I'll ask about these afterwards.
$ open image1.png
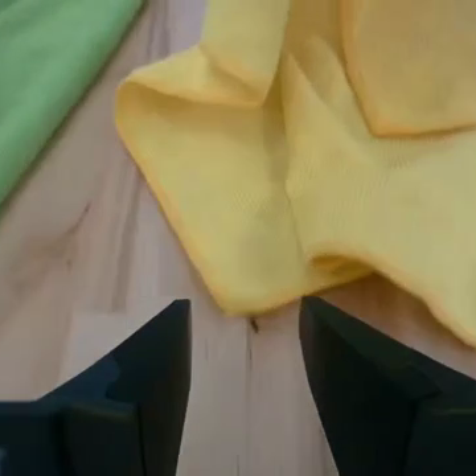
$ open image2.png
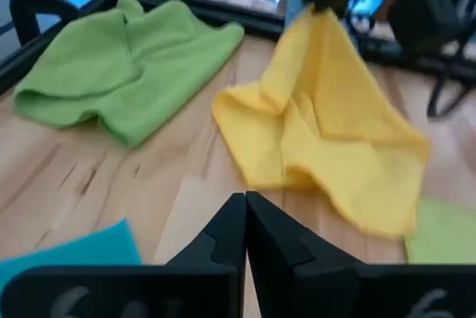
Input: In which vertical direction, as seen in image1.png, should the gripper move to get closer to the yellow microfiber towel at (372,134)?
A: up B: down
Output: A
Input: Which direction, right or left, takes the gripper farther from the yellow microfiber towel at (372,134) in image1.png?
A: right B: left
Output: B
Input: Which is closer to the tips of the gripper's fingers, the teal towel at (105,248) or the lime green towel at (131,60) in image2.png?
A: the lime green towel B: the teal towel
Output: B
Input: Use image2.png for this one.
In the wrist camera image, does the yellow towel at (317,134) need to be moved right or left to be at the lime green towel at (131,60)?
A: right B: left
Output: B
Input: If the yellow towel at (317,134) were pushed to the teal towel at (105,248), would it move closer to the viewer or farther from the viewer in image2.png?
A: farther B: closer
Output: B
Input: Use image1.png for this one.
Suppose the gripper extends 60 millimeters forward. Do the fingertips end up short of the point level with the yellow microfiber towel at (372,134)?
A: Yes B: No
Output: A
